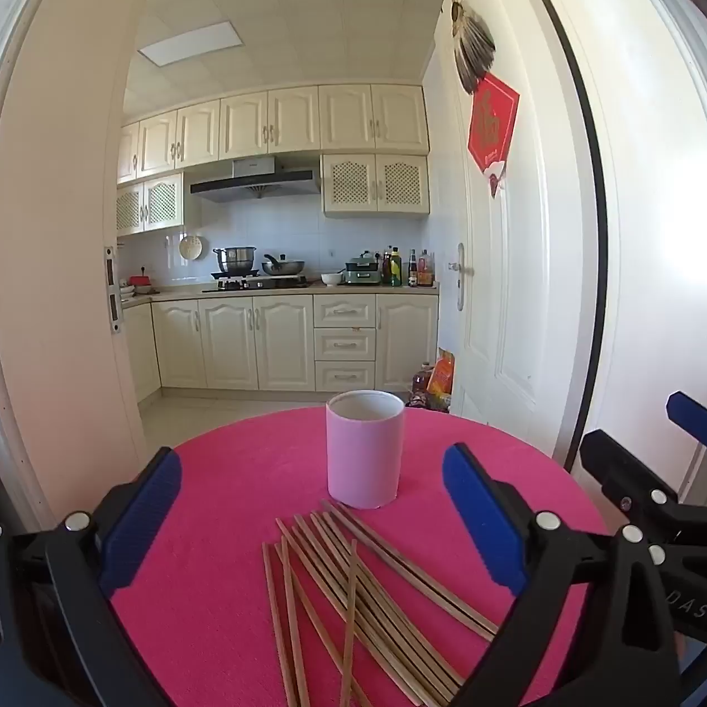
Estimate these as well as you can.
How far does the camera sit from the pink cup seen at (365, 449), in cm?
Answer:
32.5 cm
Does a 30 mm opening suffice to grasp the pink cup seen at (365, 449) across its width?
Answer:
no
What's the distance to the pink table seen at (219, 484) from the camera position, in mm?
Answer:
391 mm
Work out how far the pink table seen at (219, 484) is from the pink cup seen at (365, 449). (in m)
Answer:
0.190 m
